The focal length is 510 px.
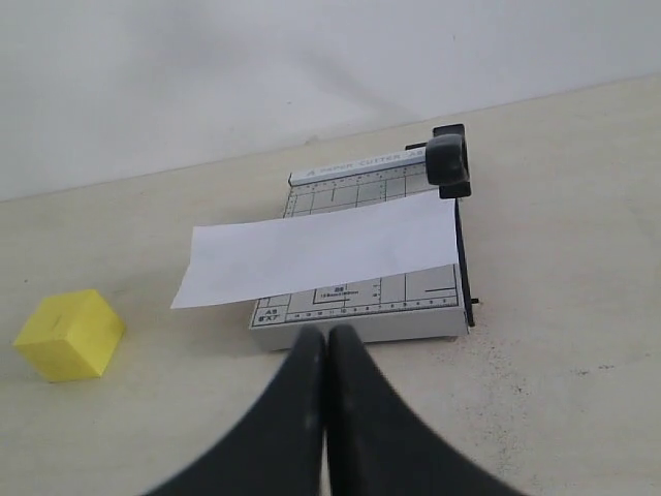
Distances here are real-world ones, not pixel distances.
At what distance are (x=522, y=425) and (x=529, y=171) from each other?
0.28 m

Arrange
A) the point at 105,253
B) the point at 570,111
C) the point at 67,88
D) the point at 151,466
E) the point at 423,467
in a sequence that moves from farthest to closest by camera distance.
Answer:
the point at 67,88 > the point at 105,253 > the point at 570,111 > the point at 151,466 > the point at 423,467

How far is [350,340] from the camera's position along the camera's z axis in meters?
0.11

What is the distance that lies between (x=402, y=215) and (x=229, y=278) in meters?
0.17

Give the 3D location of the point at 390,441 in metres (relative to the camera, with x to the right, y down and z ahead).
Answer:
(0.009, 0.030, 0.072)

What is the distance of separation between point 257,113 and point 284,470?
0.67 metres

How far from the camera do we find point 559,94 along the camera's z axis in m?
0.62

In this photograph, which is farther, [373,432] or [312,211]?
[312,211]

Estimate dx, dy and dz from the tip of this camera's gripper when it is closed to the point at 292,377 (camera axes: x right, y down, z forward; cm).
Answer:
(-0.6, -0.5, -2.9)

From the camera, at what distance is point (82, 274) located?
2.084 ft

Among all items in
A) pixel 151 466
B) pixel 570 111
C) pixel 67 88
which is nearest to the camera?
pixel 151 466

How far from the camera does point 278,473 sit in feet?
0.21

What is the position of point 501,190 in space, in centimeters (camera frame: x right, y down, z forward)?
(17.5, -3.6, 51.8)

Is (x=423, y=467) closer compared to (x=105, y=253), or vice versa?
(x=423, y=467)

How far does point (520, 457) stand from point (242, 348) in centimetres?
24.4

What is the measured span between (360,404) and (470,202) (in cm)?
46.1

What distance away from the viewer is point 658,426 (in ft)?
1.02

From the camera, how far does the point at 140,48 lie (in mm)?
655

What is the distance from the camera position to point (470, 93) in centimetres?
63.6

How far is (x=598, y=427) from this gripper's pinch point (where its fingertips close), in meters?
0.28

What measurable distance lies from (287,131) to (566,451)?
52.0 cm

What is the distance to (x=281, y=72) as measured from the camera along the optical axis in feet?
2.14

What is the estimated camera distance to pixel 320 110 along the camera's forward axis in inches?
26.78

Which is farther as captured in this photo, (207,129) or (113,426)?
(207,129)

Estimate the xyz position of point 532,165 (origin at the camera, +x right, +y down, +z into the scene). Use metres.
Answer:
(0.211, -0.063, 0.532)

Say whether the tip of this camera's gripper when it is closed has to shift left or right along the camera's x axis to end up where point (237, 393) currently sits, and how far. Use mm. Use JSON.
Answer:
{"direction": "left", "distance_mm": 76}

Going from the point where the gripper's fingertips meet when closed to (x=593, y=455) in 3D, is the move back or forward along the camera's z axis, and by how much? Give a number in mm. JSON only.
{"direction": "forward", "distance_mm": 191}
